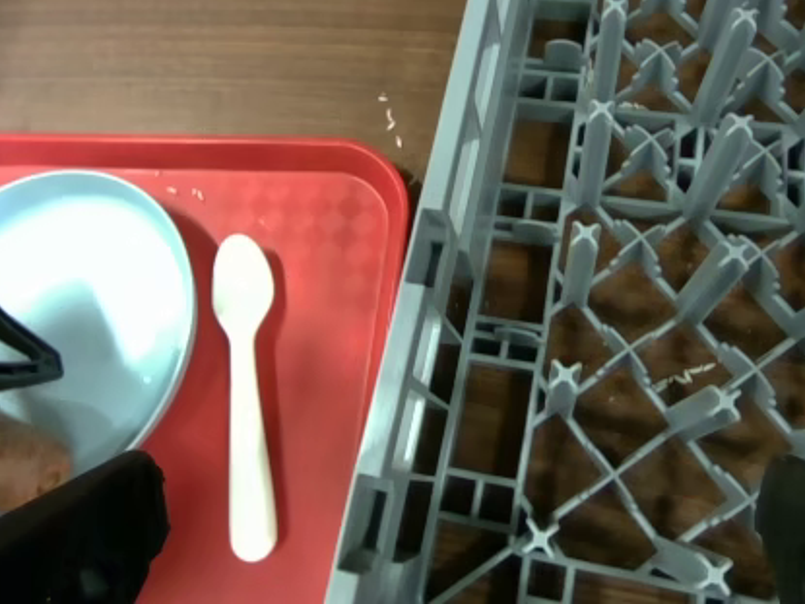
Which border of the frame, left or right, lies furthest from the handle?
A. left
B. right
B.
Which side should I shove the handle from, right or left, so it slides out of the frame across the closer side edge?
A. left
B. right
B.
